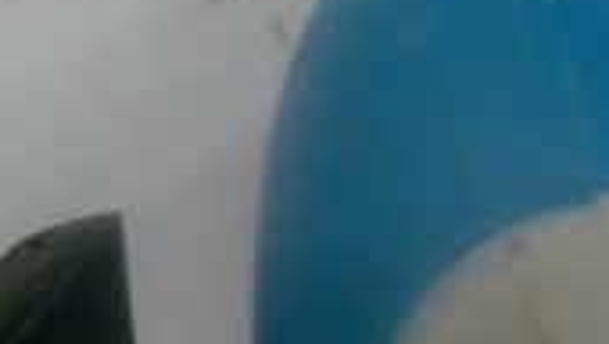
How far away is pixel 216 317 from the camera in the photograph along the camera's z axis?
0.740 feet

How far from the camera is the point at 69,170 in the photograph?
0.753 feet

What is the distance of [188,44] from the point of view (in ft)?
0.75

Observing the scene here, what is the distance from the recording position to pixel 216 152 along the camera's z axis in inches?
8.97

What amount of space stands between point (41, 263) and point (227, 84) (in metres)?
0.14

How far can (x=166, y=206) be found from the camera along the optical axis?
0.23m

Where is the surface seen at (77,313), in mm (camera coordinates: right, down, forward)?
(-25, 16, 87)

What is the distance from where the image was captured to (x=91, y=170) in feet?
0.75

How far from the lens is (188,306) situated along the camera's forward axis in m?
0.23

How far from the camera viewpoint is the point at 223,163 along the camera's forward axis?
228 mm

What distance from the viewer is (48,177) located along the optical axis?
23.0 cm

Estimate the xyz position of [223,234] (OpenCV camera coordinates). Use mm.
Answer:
(-23, 18, 227)

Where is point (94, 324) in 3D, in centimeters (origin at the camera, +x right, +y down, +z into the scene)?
(-2.5, 1.8, 9.3)
